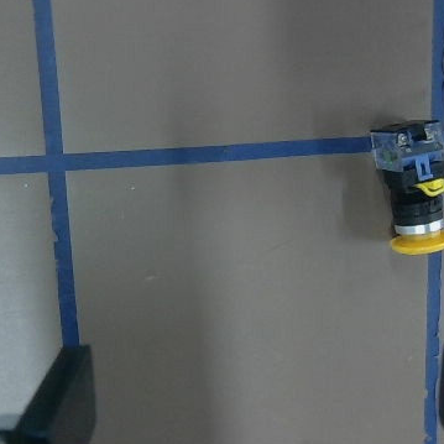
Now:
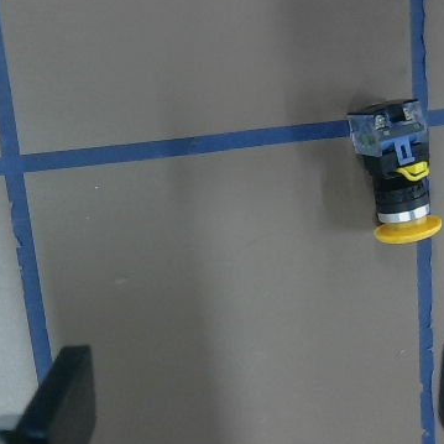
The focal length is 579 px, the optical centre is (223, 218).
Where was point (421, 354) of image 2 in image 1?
[427, 361]
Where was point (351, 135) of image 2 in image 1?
[373, 151]
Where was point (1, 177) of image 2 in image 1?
[44, 174]
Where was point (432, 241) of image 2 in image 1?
[442, 254]
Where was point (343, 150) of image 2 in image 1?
[364, 164]
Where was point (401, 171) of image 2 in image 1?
[420, 186]
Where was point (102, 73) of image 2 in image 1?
[144, 81]
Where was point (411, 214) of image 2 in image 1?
[426, 227]
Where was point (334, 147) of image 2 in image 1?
[356, 162]
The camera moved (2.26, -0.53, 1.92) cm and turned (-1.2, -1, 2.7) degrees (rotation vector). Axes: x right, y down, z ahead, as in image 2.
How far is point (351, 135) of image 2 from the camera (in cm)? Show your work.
In image 1: (373, 151)
Lens distortion: small
Without the rotation = (373, 151) rotated by (1.2, 1, -2.7) degrees = (381, 131)
Shift in x = 381 - 351 = 30 px
Pixels from centre = 381 - 223 = 158 px
Depth = (focal length × move right - pixels from centre × move ahead) / shift = (579 × 2.26 - 158 × 1.92) / 30 = (1308.54 - 303.36) / 30 = 1005.18 / 30 = 33.5 cm
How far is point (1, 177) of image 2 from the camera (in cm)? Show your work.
In image 1: (44, 174)
Lens distortion: small
Without the rotation = (44, 174) rotated by (1.2, 1, -2.7) degrees = (53, 170)
Shift in x = 53 - 1 = 52 px
Pixels from centre = 53 - 223 = -170 px
Depth = (focal length × move right - pixels from centre × move ahead) / shift = (579 × 2.26 - (-170) × 1.92) / 52 = (1308.54 - (-326.4)) / 52 = 1634.94 / 52 = 31.4 cm
